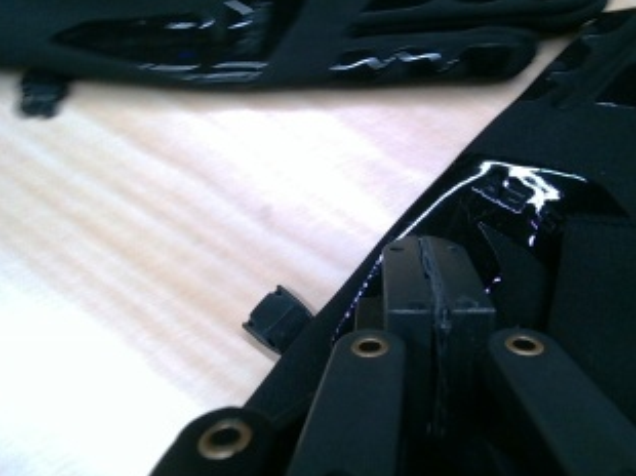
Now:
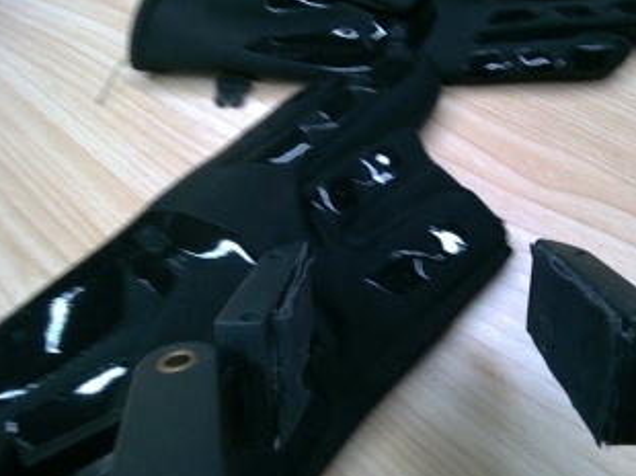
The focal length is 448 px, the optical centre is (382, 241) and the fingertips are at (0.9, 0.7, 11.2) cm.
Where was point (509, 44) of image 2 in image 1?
[390, 37]
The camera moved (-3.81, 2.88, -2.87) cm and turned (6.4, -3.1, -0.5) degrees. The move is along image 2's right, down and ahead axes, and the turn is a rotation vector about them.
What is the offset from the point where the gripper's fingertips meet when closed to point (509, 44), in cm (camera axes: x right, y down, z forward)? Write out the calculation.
Same point in image 1: (390, 37)
Lens distortion: small
Without the rotation = (390, 37) rotated by (-6.4, 3.1, 0.5) degrees = (415, 94)
Disparity in x = 415 - 509 = -94 px
Pixels from centre = 415 - 382 = 33 px
Depth = (focal length * move right - pixels from centre * move ahead) / disparity = (448 * (-3.81) - 33 * (-2.87)) / (-94) = (-1706.88 - (-94.71)) / (-94) = -1612.17 / (-94) = 17.2 cm
Right of the camera = (x - centre x) * depth / focal length = (509 - 382) * 17.2 / 448 = 4.9 cm
Down from the camera = (y - centre y) * depth / focal length = (44 - 241) * 17.2 / 448 = -7.6 cm
Offset = (right, down, depth) - fingertips = (4.9, -7.6, 17.2) - (0.9, 0.7, 11.2) = (4.0, -8.3, 6.0) cm
If I closed now, would that point be between the fingertips? no
